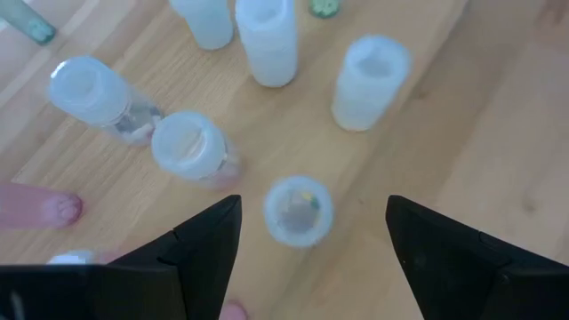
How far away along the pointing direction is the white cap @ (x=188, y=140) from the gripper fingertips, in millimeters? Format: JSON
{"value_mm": 38}
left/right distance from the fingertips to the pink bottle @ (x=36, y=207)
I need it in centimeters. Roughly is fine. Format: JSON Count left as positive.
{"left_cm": 15}
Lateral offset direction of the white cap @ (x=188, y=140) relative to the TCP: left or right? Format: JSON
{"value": "left"}
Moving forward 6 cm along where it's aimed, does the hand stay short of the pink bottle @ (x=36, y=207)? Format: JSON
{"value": false}
